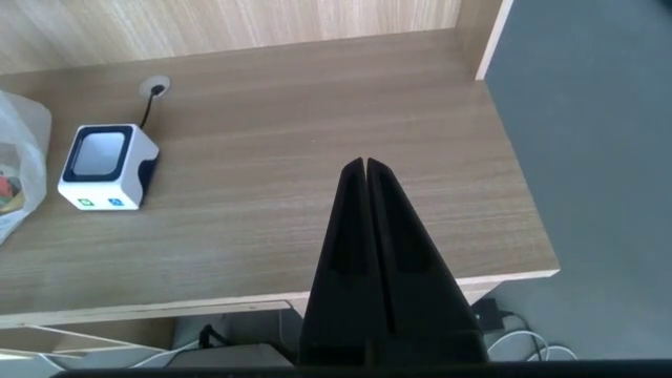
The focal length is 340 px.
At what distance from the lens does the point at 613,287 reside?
1119 mm

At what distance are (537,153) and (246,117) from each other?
1.257 meters

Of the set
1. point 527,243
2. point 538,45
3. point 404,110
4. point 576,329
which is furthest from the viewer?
point 538,45

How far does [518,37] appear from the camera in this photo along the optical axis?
5.691ft

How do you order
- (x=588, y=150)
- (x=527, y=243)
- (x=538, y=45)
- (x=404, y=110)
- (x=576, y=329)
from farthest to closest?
1. (x=538, y=45)
2. (x=588, y=150)
3. (x=576, y=329)
4. (x=404, y=110)
5. (x=527, y=243)

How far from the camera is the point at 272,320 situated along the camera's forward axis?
43.09 inches

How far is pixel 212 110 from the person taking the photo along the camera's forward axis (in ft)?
1.965

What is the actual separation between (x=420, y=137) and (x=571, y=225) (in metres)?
1.017

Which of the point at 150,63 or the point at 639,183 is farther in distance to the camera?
the point at 639,183

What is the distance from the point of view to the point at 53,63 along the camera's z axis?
2.207ft

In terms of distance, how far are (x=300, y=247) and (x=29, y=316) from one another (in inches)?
14.34

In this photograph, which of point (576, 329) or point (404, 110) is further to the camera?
point (576, 329)

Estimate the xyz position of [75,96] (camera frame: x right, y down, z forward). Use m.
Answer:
(-0.499, -0.177, 0.644)

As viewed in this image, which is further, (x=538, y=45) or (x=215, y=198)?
(x=538, y=45)

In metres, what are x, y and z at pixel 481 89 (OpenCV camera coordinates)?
(0.247, -0.169, 0.584)

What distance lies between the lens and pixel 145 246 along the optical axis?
47.3cm

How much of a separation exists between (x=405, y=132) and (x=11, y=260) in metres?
0.604

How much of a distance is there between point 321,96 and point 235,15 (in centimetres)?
21.7

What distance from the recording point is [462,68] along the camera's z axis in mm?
610

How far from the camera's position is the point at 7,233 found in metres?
0.473

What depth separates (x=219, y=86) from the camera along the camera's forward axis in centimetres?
62.8

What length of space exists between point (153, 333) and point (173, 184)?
72.0cm

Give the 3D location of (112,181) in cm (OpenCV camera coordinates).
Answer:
(-30.6, -1.1, 46.4)
